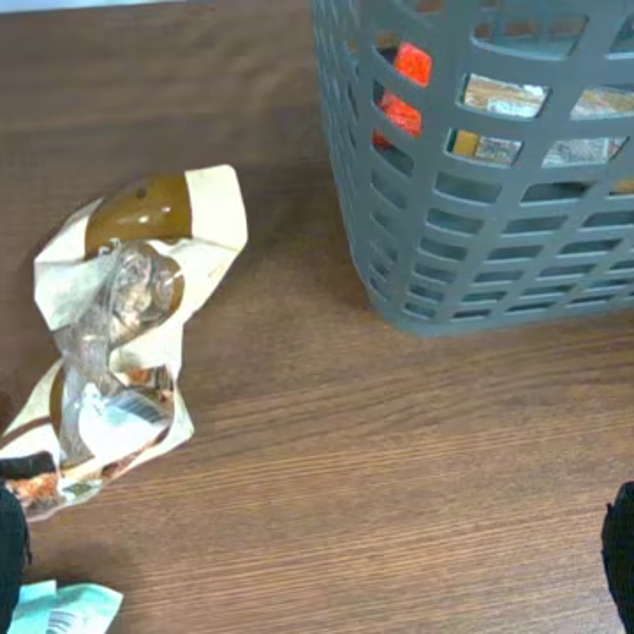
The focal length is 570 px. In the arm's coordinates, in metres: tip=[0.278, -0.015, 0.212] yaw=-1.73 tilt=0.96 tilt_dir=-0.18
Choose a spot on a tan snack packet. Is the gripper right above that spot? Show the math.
Tan snack packet: at (138, 256)
Where the gripper would land: (312, 597)
Error right in the picture ≈ -0.100 m
Error up in the picture ≈ 0.165 m
Picture right, in the arm's axes = (cos(yaw), sin(yaw)) = (cos(-1.73), sin(-1.73)) = (-0.159, -0.987)
Picture up, in the arm's axes = (-sin(yaw), cos(yaw)) = (0.987, -0.159)
Move = error right × picture right + error up × picture up = -0.100 × (-0.159, -0.987) + 0.165 × (0.987, -0.159) = (0.179, 0.072) m
New position = tip + move = (0.278, -0.015) + (0.179, 0.072) = (0.457, 0.057) m
Length of the move = √(0.179² + 0.072²) = 0.193 m
Lined up (within 0.02 m)? 0.193 ≥ 0.02, so no
